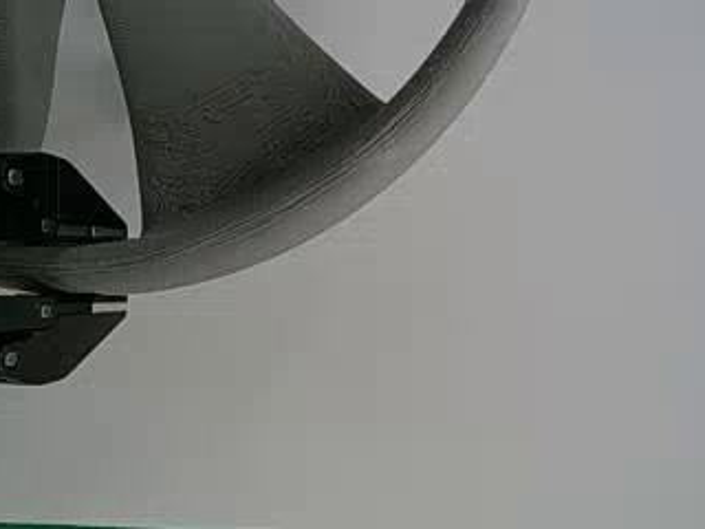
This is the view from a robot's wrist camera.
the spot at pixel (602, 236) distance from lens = 29.5 centimeters.
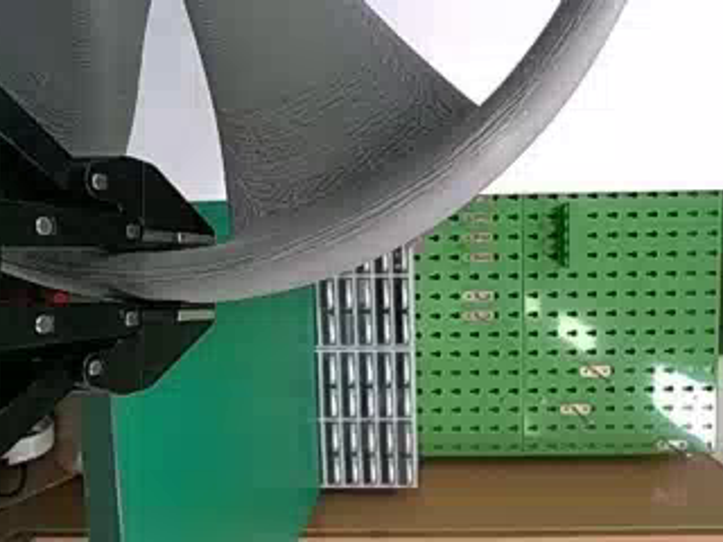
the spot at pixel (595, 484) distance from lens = 110.9 centimeters.
